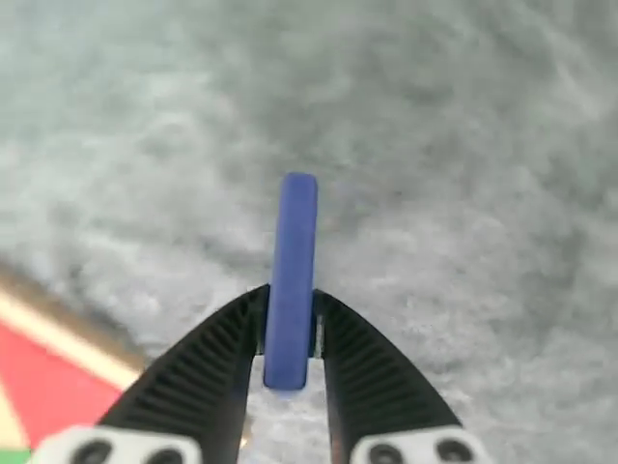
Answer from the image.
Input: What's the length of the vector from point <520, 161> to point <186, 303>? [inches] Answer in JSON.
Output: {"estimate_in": 4.6}
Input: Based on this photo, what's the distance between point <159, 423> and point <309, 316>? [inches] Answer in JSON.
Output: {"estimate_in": 1.7}
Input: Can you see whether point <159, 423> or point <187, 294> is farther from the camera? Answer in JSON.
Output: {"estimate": "point <187, 294>"}
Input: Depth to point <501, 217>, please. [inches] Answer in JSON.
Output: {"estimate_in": 5.2}
